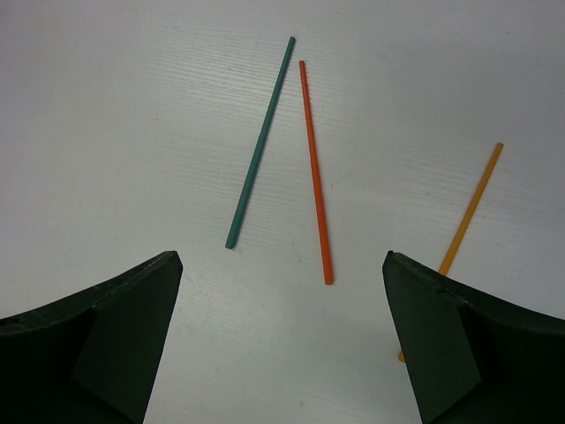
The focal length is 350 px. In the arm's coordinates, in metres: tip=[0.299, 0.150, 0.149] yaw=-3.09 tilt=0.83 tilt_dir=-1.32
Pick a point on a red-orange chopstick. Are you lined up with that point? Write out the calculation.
Red-orange chopstick: pixel (320, 209)
Where the gripper would land if lowered straight down: (319, 227)
Error right in the picture ≈ 0.002 m
Error up in the picture ≈ 0.014 m
Picture right, in the arm's axes = (cos(yaw), sin(yaw)) = (cos(-3.09), sin(-3.09)) = (-0.999, -0.052)
Picture up, in the arm's axes = (-sin(yaw), cos(yaw)) = (0.052, -0.999)
Move = error right × picture right + error up × picture up = 0.002 × (-0.999, -0.052) + 0.014 × (0.052, -0.999) = (-0.001, -0.014) m
New position = tip + move = (0.299, 0.150) + (-0.001, -0.014) = (0.298, 0.136) m
Length of the move = √((-0.001)² + (-0.014)²) = 0.014 m
Lined up (within 0.02 m)? 0.014 < 0.02, so yes
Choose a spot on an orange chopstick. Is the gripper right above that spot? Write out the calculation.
Orange chopstick: pixel (468, 216)
Where the gripper would land if lowered straight down: (319, 227)
Error right in the picture ≈ 0.115 m
Error up in the picture ≈ 0.009 m
Picture right, in the arm's axes = (cos(yaw), sin(yaw)) = (cos(-3.09), sin(-3.09)) = (-0.999, -0.052)
Picture up, in the arm's axes = (-sin(yaw), cos(yaw)) = (0.052, -0.999)
Move = error right × picture right + error up × picture up = 0.115 × (-0.999, -0.052) + 0.009 × (0.052, -0.999) = (-0.114, -0.015) m
New position = tip + move = (0.299, 0.150) + (-0.114, -0.015) = (0.185, 0.135) m
Length of the move = √((-0.114)² + (-0.015)²) = 0.115 m
Lined up (within 0.02 m)? 0.115 ≥ 0.02, so no
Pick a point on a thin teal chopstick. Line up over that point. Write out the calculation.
Thin teal chopstick: pixel (253, 167)
Where the gripper would land if lowered straight down: (319, 227)
Error right in the picture ≈ -0.056 m
Error up in the picture ≈ 0.051 m
Picture right, in the arm's axes = (cos(yaw), sin(yaw)) = (cos(-3.09), sin(-3.09)) = (-0.999, -0.052)
Picture up, in the arm's axes = (-sin(yaw), cos(yaw)) = (0.052, -0.999)
Move = error right × picture right + error up × picture up = -0.056 × (-0.999, -0.052) + 0.051 × (0.052, -0.999) = (0.059, -0.048) m
New position = tip + move = (0.299, 0.150) + (0.059, -0.048) = (0.358, 0.102) m
Length of the move = √(0.059² + (-0.048)²) = 0.076 m
Lined up before moving (within 0.02 m)? 0.076 ≥ 0.02, so no
